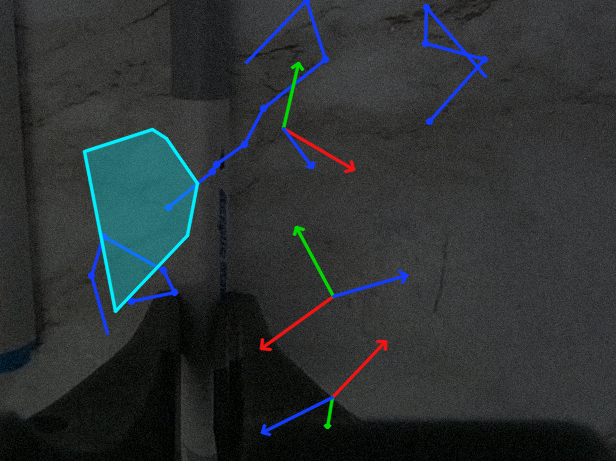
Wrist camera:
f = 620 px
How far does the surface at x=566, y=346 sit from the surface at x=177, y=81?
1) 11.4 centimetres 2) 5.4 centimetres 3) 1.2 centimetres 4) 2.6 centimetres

1)

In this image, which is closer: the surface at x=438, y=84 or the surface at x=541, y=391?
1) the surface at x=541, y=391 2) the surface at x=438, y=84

2)

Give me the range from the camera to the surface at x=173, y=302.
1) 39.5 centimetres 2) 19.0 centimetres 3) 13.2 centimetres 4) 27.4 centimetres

3)

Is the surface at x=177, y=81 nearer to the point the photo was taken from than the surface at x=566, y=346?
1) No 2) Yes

2)

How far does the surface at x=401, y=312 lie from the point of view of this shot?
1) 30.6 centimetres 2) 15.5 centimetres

2)

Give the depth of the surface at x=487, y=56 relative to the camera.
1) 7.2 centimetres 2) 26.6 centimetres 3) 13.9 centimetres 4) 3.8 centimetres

3)

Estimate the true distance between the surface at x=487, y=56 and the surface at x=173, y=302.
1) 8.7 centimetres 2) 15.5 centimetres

1)

